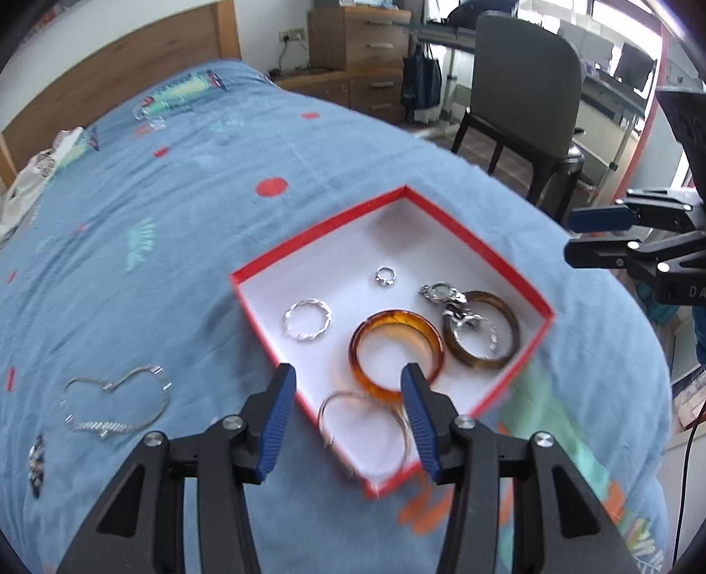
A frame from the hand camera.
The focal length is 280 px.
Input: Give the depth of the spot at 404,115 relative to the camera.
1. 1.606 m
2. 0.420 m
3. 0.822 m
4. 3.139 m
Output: 1. 1.606 m
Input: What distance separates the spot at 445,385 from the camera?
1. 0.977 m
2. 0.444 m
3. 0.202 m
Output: 3. 0.202 m
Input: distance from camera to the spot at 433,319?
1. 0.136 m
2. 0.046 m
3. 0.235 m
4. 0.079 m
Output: 3. 0.235 m
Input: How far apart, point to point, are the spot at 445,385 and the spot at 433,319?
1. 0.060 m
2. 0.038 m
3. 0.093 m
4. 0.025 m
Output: 1. 0.060 m
